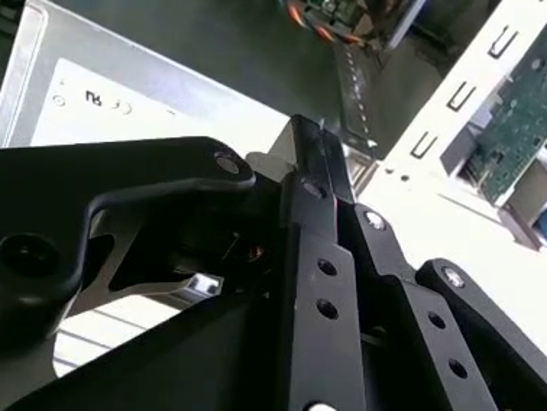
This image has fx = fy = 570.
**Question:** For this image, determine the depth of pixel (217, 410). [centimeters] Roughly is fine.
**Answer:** Looks like 7 centimeters.

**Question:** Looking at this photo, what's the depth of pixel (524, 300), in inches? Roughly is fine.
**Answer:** I'd say 19 inches.

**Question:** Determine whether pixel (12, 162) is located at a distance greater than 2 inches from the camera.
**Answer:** Yes

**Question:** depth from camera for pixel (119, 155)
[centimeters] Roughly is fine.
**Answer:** I'd estimate 10 centimeters.

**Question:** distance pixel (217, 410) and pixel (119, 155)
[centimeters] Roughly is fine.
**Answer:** ~5 centimeters

